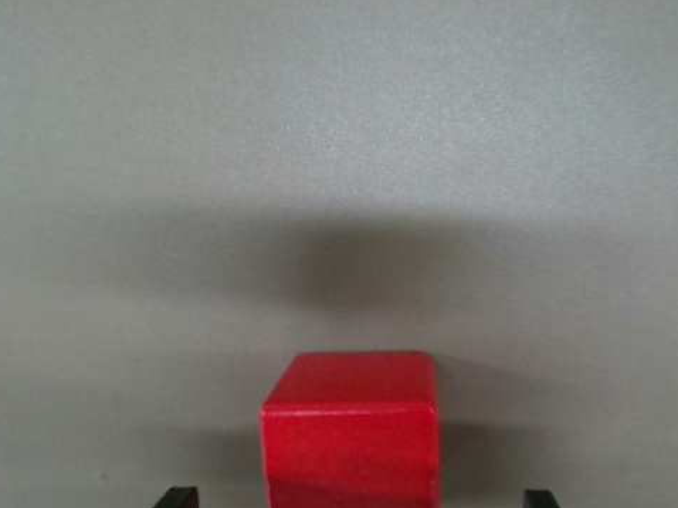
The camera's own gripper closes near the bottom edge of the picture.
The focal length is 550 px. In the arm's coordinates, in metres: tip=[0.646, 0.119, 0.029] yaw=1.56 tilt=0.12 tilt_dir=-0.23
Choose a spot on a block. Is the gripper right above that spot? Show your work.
Block: pixel (352, 454)
Going straight down, the gripper lands at: (362, 502)
Gap right in the image ≈ -0.001 m
Gap up in the image ≈ 0.020 m
Image right, in the arm's axes = (cos(yaw), sin(yaw)) = (cos(1.56), sin(1.56)) = (0.011, 1.000)
Image up, in the arm's axes = (-sin(yaw), cos(yaw)) = (-1.000, 0.011)
Move = gap right × image right + gap up × image up = -0.001 × (0.011, 1.000) + 0.020 × (-1.000, 0.011) = (-0.020, -0.001) m
Goal = tip + move = (0.646, 0.119) + (-0.020, -0.001) = (0.626, 0.118) m
Length of the move = √((-0.020)² + (-0.001)²) = 0.02002 m
Lined up (within 0.02 m)? 0.02002 ≥ 0.02, so no
